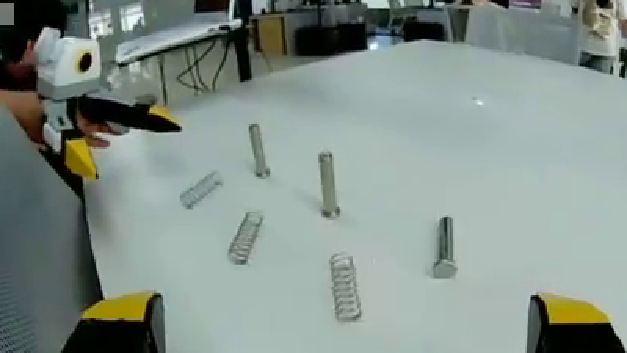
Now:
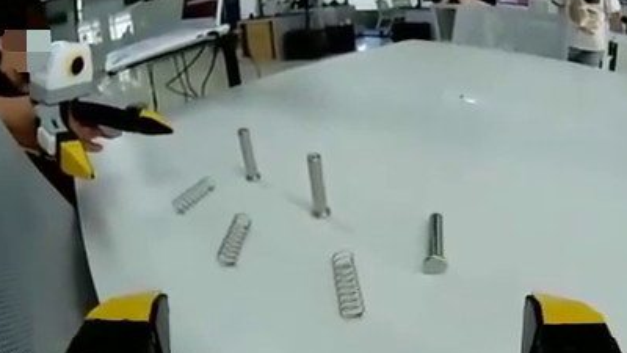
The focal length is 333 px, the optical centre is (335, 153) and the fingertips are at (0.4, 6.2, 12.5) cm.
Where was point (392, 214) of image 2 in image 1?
[402, 215]
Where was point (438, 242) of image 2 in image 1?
[448, 246]
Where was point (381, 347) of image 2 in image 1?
[384, 350]
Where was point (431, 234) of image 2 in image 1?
[441, 238]
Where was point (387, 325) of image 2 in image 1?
[392, 328]
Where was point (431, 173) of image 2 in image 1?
[442, 175]
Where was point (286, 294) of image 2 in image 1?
[296, 293]
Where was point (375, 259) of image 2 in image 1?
[384, 261]
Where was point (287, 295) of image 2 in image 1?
[297, 294]
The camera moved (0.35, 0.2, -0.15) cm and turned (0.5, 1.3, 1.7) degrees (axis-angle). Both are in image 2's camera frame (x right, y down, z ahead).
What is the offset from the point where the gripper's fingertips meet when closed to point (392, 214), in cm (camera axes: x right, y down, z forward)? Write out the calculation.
In image 1: (402, 215)
Lens distortion: small
Without the rotation = (402, 215) rotated by (-0.5, -1.3, -1.7) degrees = (396, 216)
Disparity in x = 396 - 392 = 4 px, too small to triangulate
Depth by eye ≈ 28.2 cm
Right of the camera = (x - centre x) * depth / focal length = (392 - 335) * 28.2 / 333 = 4.8 cm
Down from the camera = (y - centre y) * depth / focal length = (214 - 153) * 28.2 / 333 = 5.2 cm
Offset = (right, down, depth) - fingertips = (4.8, 5.2, 28.2) - (0.4, 6.2, 12.5) = (4.4, -1.0, 15.7) cm
Would closing now pinch that exact spot? no
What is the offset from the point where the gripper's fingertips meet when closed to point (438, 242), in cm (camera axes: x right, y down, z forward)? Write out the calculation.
In image 1: (448, 246)
Lens distortion: small
Without the rotation = (448, 246) rotated by (-0.5, -1.3, -1.7) degrees = (443, 245)
Disparity in x = 443 - 438 = 5 px, too small to triangulate
Depth by eye ≈ 23.1 cm
Right of the camera ≈ 7.5 cm
Down from the camera ≈ 6.5 cm
Offset = (right, down, depth) - fingertips = (7.5, 6.5, 23.1) - (0.4, 6.2, 12.5) = (7.1, 0.3, 10.6) cm
Would closing now pinch that exact spot? no
